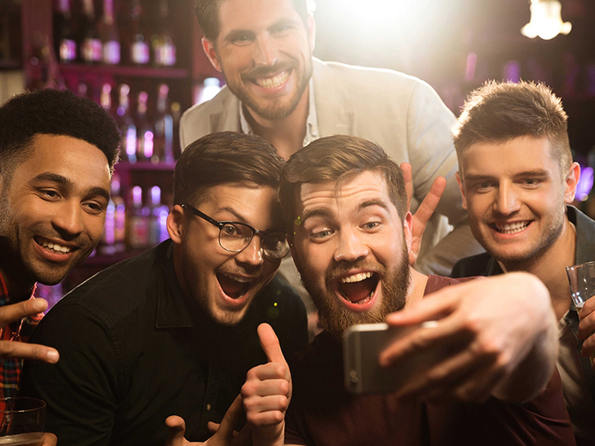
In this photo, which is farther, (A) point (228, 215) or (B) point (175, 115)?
(B) point (175, 115)

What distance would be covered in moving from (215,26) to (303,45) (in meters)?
0.28

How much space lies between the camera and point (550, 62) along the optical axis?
2830 mm

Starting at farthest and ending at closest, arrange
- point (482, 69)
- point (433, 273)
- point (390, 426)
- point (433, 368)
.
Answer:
point (482, 69), point (433, 273), point (390, 426), point (433, 368)

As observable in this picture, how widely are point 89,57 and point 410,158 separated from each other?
181 centimetres

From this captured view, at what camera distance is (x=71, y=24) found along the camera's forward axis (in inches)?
116

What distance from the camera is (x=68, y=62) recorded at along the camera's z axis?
9.14 feet

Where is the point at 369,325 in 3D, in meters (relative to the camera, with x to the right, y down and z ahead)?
(0.11, 0.16, 0.89)

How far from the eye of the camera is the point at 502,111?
150 centimetres

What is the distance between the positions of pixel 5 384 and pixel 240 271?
653 mm

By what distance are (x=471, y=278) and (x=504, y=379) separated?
73 centimetres

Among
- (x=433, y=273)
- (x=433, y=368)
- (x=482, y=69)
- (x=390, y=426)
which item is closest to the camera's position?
(x=433, y=368)

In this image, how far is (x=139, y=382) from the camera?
145 centimetres

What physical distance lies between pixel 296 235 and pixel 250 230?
14 cm

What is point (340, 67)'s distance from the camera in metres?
1.85

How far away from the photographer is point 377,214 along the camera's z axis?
1346mm

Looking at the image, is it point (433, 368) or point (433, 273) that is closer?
point (433, 368)

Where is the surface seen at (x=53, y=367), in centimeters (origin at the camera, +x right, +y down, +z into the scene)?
(-59, 35, 136)

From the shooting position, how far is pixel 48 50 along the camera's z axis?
2713 millimetres

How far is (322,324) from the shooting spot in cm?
139

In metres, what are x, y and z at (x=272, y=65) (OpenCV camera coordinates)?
(-0.08, -0.46, 1.68)

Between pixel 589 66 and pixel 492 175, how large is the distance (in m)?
1.66

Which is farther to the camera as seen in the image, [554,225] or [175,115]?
[175,115]
